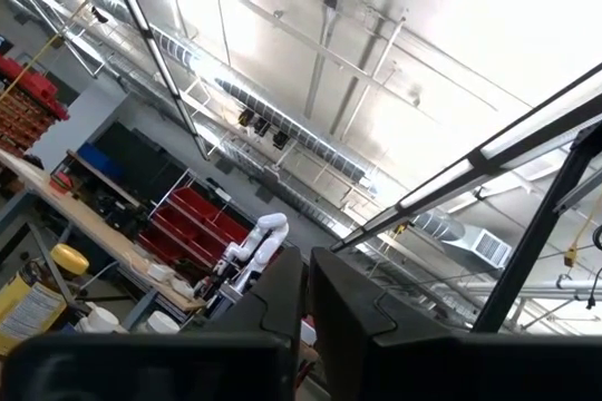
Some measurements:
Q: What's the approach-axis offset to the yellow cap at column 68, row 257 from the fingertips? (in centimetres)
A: ~30.9 centimetres
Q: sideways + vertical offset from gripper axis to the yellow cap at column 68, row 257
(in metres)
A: Left 0.276 metres, then down 0.166 metres
